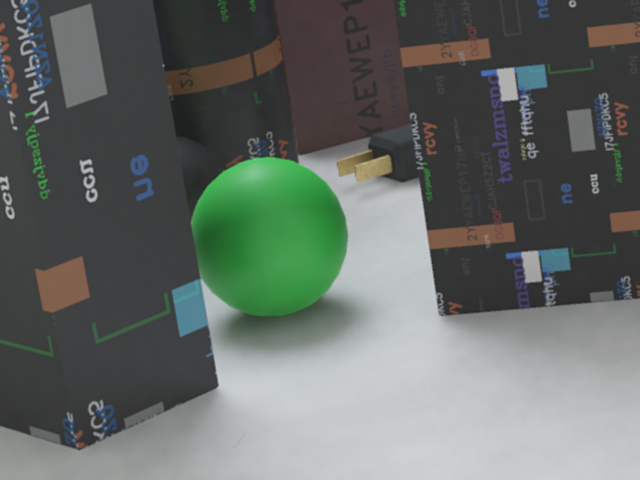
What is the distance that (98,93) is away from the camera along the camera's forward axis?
2.498 ft

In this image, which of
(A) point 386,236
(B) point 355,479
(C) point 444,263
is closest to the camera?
(B) point 355,479

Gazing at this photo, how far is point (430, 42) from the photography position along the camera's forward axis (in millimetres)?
811

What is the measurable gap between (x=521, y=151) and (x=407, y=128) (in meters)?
0.188

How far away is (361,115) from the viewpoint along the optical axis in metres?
1.055

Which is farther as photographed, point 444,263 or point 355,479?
point 444,263

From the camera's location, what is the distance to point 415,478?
2.349 ft

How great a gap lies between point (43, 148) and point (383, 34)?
0.324m

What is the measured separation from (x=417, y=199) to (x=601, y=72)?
173 millimetres

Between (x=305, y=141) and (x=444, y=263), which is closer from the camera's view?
(x=444, y=263)

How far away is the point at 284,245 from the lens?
0.835 metres

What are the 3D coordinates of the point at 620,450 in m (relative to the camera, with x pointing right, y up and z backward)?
(0.082, -0.057, -0.713)

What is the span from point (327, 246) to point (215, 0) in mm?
153

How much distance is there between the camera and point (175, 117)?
0.970m

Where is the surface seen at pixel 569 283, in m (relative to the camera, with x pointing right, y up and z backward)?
(0.079, -0.014, -0.829)

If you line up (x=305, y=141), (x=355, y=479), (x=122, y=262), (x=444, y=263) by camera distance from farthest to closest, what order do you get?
(x=305, y=141) → (x=444, y=263) → (x=122, y=262) → (x=355, y=479)

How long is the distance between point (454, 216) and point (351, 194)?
6.37 inches

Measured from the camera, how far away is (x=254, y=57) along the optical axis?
975 millimetres

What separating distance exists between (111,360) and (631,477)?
6.63 inches

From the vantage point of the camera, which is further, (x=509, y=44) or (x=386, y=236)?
(x=386, y=236)

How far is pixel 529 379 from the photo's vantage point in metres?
0.775

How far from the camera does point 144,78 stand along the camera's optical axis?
2.533 ft

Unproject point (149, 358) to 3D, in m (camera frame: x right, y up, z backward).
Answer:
(-0.051, -0.036, -0.787)
